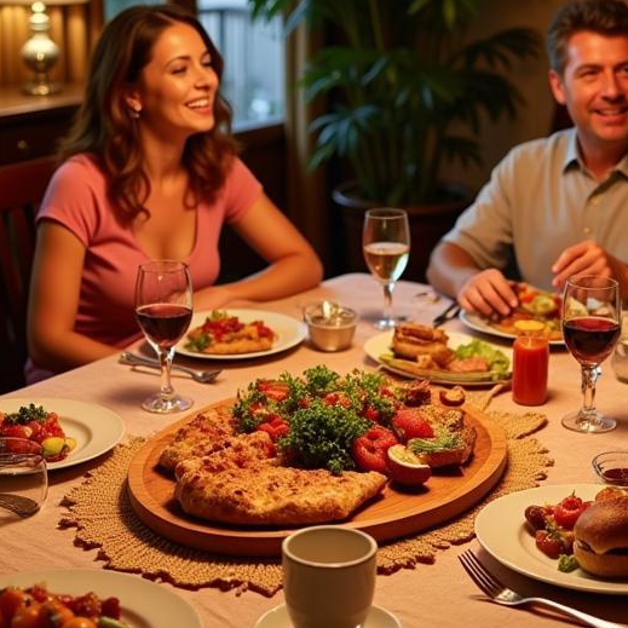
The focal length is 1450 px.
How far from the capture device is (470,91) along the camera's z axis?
16.4ft

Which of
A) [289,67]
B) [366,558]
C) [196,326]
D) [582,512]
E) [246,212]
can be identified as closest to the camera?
[366,558]

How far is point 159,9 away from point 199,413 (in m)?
1.17

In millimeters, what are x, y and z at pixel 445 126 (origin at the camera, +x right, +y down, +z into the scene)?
(456, -648, 4972)

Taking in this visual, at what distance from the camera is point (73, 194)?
2669 millimetres

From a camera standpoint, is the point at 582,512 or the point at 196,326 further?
the point at 196,326

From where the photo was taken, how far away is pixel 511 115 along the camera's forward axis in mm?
5177

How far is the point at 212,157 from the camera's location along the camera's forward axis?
288 centimetres

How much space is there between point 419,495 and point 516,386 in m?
0.42

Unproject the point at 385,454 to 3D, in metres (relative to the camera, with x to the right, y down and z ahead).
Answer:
(0.08, 0.17, 1.73)

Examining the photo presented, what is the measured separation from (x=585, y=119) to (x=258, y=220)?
0.70 metres

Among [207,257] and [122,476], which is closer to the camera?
[122,476]

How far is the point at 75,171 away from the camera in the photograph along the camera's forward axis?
8.87ft

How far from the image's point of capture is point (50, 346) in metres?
2.49

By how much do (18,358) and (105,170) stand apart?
0.41 meters

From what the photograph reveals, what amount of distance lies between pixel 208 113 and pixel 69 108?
1635 mm

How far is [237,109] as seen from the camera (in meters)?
5.61

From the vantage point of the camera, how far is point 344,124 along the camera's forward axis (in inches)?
197

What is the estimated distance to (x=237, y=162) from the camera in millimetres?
2935

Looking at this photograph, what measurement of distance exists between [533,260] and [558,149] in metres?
0.25

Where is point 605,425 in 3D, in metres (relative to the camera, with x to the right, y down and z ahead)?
(0.40, 0.15, 1.97)

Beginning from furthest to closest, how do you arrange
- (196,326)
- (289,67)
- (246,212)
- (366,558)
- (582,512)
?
1. (289,67)
2. (246,212)
3. (196,326)
4. (582,512)
5. (366,558)

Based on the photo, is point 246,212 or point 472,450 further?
point 246,212
